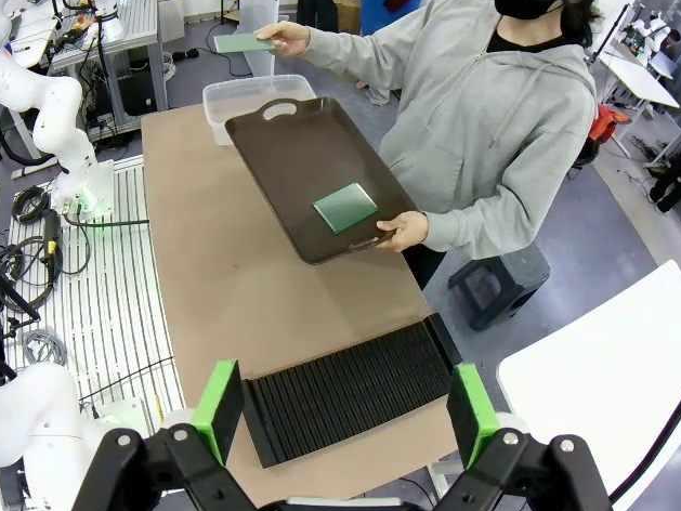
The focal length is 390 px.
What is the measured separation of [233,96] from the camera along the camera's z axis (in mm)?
1130

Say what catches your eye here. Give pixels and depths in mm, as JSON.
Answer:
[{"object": "board", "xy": [245, 41], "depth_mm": 764}]

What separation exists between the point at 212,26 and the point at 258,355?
3.30m

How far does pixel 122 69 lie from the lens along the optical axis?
2.08 meters

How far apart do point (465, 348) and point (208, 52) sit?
2.85m

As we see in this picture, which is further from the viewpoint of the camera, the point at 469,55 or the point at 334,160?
the point at 334,160

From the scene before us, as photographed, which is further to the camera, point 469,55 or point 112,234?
point 112,234

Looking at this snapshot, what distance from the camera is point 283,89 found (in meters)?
1.17

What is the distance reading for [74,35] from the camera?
1463mm

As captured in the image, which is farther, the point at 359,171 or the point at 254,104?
the point at 254,104

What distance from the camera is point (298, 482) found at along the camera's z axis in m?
0.66

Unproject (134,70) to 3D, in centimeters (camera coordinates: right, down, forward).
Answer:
(-139.3, -126.1, 216.7)

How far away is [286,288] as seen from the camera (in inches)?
34.69

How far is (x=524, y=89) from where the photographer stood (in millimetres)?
623

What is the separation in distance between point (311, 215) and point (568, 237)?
7.601 ft

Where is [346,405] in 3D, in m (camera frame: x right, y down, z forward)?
(0.013, 0.304, 0.748)

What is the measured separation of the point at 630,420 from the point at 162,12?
3727 millimetres

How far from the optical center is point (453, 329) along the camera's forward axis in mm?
1895
